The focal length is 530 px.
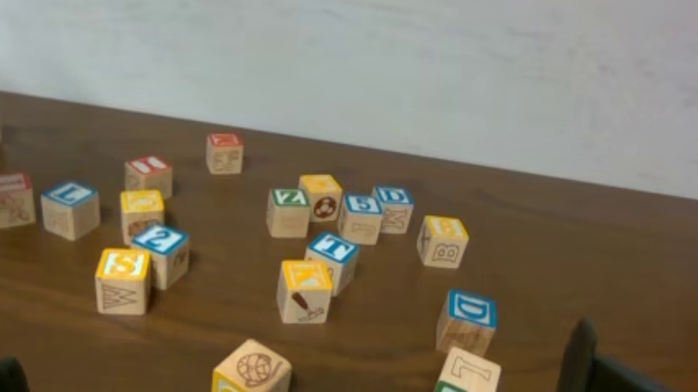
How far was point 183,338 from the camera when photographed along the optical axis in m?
0.315

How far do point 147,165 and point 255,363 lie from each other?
9.05 inches

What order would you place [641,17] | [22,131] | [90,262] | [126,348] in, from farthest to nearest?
[641,17]
[22,131]
[90,262]
[126,348]

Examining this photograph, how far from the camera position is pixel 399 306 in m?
0.384

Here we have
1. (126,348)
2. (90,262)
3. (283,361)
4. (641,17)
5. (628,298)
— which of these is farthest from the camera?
(641,17)

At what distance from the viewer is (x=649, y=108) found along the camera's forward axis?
24.36 inches

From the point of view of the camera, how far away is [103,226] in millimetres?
398

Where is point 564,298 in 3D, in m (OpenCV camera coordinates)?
(0.168, 0.081, 0.434)

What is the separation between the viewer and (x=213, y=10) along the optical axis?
1.820ft

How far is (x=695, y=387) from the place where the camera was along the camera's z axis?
37.1cm

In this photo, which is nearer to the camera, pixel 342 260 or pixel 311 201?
pixel 342 260

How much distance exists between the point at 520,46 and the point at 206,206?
369mm

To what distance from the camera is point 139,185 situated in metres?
0.424

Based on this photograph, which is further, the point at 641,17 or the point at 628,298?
the point at 641,17

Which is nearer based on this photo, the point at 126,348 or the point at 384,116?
the point at 126,348

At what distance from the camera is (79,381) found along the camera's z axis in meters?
0.271

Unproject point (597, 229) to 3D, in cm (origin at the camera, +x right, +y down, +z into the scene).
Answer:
(24.4, 3.4, 55.1)

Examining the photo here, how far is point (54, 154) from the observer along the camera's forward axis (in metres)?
0.482

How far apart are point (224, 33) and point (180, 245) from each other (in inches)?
11.93

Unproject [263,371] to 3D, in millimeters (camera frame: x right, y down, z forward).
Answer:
(-44, 90, 267)

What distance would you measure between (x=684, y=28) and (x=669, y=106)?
0.273ft

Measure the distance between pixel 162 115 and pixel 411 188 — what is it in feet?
0.980

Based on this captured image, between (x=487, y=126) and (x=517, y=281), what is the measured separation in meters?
0.236
